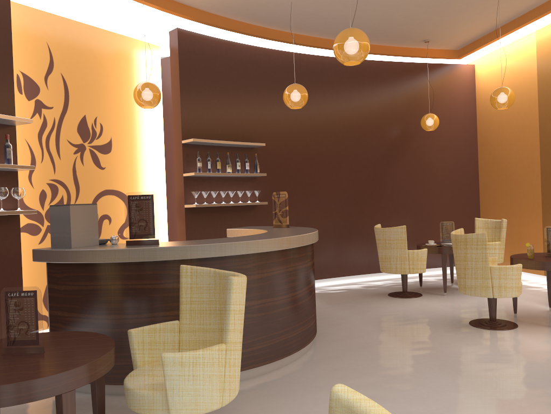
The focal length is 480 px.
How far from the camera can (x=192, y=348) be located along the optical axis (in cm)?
296

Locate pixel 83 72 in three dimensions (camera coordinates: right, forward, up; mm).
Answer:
(-2469, 6171, 1725)

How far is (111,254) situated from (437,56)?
7.13 meters

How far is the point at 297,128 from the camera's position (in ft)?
25.4

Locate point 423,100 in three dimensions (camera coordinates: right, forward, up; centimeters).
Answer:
(266, 864, 192)

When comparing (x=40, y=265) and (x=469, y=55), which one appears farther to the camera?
(x=469, y=55)

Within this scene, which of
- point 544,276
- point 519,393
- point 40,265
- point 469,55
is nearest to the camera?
point 519,393

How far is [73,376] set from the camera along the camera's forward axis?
2153 millimetres

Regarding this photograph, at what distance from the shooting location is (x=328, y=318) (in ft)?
18.6

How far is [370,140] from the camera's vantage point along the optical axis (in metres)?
8.32

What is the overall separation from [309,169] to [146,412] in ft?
19.1

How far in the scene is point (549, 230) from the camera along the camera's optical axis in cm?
529

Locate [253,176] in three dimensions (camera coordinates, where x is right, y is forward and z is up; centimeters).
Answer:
(-32, 721, 45)

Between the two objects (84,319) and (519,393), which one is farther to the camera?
(84,319)

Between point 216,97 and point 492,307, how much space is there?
177 inches

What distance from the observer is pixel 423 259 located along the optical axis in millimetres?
6582

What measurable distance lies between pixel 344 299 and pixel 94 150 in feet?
12.9

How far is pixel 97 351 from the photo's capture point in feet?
7.86

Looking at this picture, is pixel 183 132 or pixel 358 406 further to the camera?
pixel 183 132

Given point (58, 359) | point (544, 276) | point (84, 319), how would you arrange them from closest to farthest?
point (58, 359) < point (84, 319) < point (544, 276)

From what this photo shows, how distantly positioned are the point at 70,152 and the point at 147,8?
2.04 m

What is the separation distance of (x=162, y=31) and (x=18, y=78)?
6.97ft

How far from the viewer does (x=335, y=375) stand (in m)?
3.81
